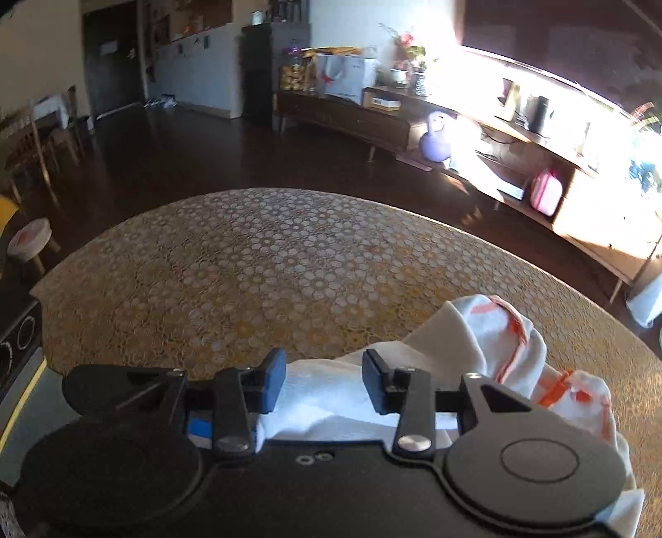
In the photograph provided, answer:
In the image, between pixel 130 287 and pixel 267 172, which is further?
pixel 267 172

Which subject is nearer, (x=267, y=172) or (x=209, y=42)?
(x=267, y=172)

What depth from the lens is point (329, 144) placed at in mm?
1972

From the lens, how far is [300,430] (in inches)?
6.44

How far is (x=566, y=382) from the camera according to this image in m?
0.209

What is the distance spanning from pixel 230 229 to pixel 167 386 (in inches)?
13.37

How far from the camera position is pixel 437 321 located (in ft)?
0.752

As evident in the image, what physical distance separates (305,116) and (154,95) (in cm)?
328.4

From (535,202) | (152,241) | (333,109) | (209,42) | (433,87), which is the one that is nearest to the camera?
(152,241)

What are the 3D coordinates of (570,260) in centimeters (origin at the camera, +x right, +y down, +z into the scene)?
(121.2, -11.3, 116.7)

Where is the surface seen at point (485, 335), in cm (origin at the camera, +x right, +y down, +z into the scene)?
(15.0, 4.9, 26.1)

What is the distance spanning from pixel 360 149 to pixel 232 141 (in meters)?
0.928

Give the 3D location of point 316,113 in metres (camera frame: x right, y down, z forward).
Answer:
(-0.060, -1.092, 1.770)

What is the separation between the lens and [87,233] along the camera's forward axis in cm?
125.2

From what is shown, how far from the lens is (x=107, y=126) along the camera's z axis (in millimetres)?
2903

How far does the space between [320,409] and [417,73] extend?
168.7 centimetres

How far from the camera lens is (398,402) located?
0.093 meters

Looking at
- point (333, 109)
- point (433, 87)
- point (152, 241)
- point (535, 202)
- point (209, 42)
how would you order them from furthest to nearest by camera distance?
point (209, 42) → point (333, 109) → point (433, 87) → point (535, 202) → point (152, 241)

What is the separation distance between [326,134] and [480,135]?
1133 mm

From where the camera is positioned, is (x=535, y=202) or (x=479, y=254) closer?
(x=479, y=254)

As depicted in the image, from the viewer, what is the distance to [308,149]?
188.9cm

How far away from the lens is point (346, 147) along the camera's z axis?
6.362 ft

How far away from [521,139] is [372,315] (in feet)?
4.185
